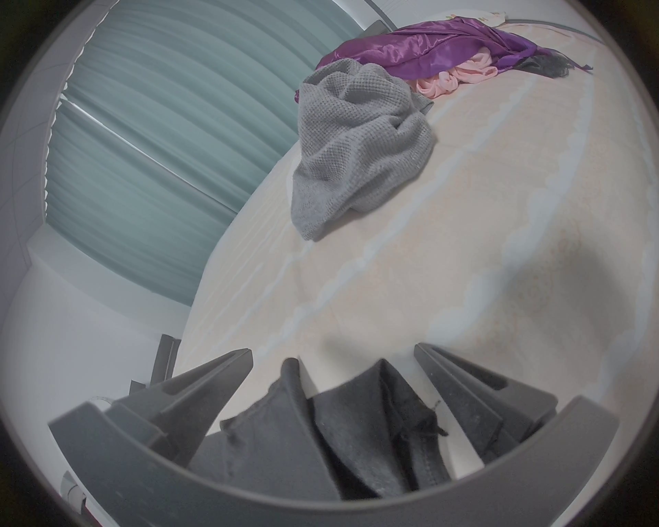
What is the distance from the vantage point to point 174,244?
1393mm

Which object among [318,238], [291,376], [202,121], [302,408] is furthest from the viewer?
[202,121]

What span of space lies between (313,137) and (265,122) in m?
1.268

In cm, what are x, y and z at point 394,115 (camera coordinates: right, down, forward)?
(5.5, -12.5, 11.8)

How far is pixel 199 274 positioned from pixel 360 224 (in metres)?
2.109

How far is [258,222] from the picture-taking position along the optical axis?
447 mm

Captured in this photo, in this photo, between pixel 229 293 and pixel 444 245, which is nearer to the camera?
pixel 444 245

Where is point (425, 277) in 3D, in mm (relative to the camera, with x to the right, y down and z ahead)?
(56, 8, 96)

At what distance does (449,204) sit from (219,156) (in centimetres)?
148.5

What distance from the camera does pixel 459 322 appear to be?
73 mm

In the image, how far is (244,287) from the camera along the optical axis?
297mm

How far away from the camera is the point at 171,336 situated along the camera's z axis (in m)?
1.621

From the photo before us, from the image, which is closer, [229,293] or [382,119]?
[382,119]

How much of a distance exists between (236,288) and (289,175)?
331 millimetres

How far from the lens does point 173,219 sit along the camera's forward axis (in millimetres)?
1236

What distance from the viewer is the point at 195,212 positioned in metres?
1.258

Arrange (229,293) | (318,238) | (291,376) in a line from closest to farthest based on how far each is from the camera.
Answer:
1. (291,376)
2. (318,238)
3. (229,293)

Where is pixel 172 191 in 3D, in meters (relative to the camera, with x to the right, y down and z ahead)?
(-1.282, -0.588, 1.088)

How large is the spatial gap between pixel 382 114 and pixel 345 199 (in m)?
0.082

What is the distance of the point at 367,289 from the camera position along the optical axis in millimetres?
122

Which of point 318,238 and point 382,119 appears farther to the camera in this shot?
point 318,238

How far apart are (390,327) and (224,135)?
1487 mm

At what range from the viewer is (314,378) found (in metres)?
0.115
